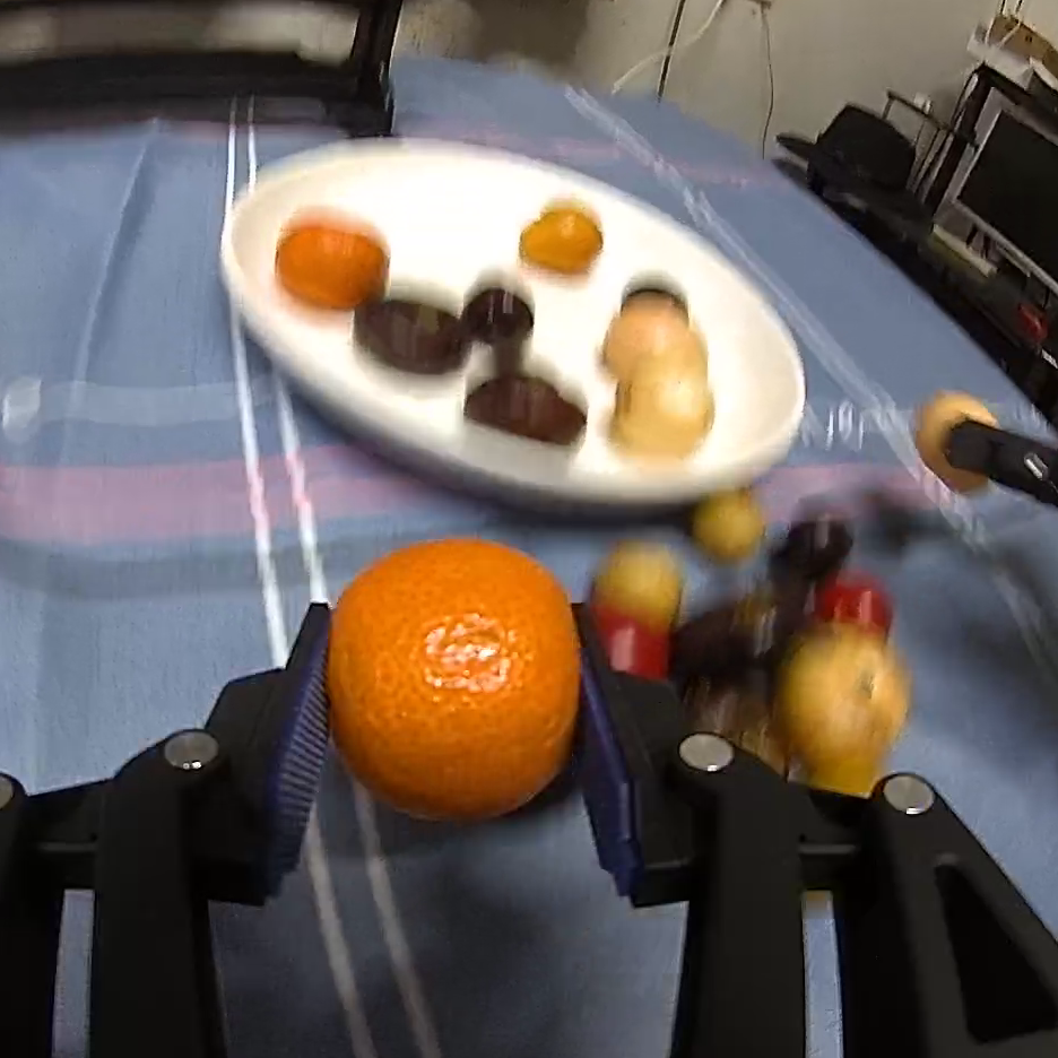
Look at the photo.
* **the red cherry tomato at <856, 600> depth value (cm):** 19.7
* **the round orange at <454, 641> aperture needed (cm):** 3.7
* **deeper object, the white oval plate vs the round orange at <454, 641>:** white oval plate
